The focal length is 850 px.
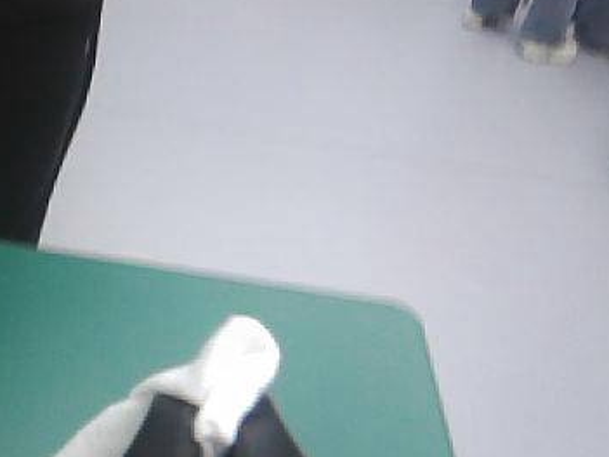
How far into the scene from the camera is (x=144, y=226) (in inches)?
86.44

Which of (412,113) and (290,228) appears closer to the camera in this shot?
(290,228)

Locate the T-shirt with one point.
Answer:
[236,360]

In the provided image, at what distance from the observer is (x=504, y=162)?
2979 millimetres

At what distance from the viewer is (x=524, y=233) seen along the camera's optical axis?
8.769 ft

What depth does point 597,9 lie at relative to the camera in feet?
12.55

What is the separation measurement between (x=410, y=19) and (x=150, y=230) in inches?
77.90

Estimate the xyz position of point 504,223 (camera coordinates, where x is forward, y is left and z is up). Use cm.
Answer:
(268.3, -59.5, 1.6)

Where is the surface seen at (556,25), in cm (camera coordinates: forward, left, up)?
(369.1, -102.1, 83.5)

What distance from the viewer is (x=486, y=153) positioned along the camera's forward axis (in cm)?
300.1

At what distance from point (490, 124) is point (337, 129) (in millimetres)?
641

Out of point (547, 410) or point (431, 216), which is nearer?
point (547, 410)

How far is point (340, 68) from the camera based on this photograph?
3219 mm

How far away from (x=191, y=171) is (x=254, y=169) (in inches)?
7.81

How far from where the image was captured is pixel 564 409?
2133 millimetres

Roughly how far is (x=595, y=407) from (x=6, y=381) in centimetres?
179.2

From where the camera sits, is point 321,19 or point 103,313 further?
point 321,19

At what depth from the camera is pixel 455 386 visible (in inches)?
82.12
